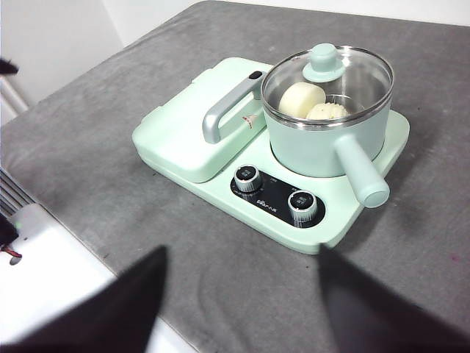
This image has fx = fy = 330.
Prompt: Which sideways error, right or left from the camera's view, does the ridged white bun at 327,112 have when the gripper is the reference? Return JSON.
Response: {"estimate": "right"}

Prompt: Coming at the smooth cream oblong bun at 299,98 from the side opposite the gripper: is that from the left or right in the image? Return JSON.
Response: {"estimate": "right"}

Prompt: To shove the ridged white bun at 327,112 toward the middle of the image, which side of it do you press on, left or right? Return JSON.
Response: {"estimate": "right"}

